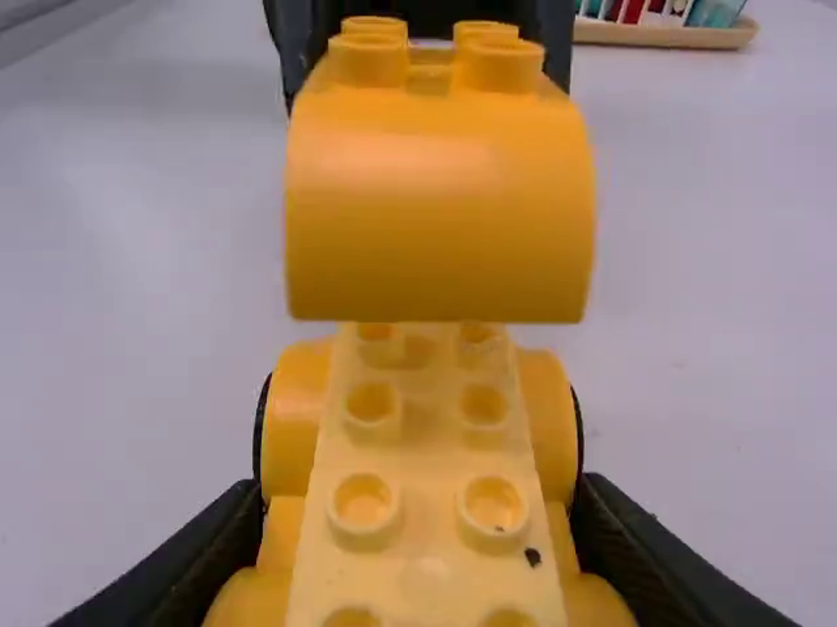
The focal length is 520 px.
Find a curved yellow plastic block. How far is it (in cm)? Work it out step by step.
Location: (440, 163)
Endpoints: (285, 170), (591, 172)
Size in the image = √((591 - 285)² + (172 - 170)²) = 306 px
Physical size ≈ 3.3 cm
Distance = focal length · physical size / size in the image = 520 · 3.3 / 306 = 5.6 cm
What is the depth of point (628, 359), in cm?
14.7
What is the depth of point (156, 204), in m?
0.201
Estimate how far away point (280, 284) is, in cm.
16.7
